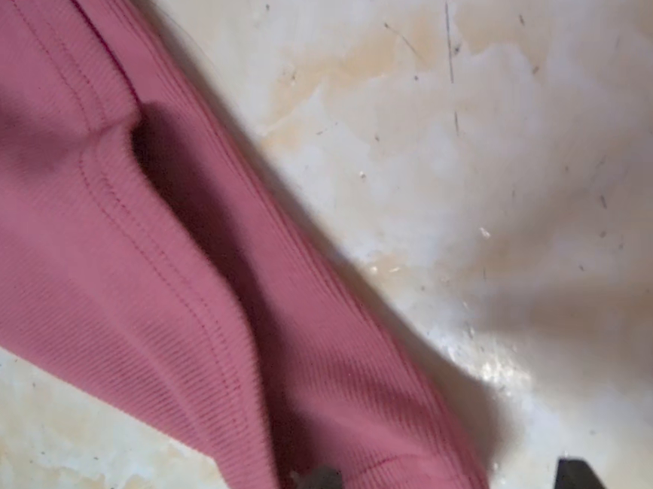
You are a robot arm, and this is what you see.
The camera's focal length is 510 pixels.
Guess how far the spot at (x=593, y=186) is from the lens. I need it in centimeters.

Its depth is about 9.8 cm.

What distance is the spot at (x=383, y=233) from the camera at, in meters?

Looks like 0.129 m.

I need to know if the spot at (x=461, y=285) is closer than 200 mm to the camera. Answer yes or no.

Yes

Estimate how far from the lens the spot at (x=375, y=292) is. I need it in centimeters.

Roughly 13.5 cm.

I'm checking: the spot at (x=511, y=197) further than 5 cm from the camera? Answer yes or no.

Yes

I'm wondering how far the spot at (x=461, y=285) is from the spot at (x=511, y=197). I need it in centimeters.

Best guess: 2.4 cm.

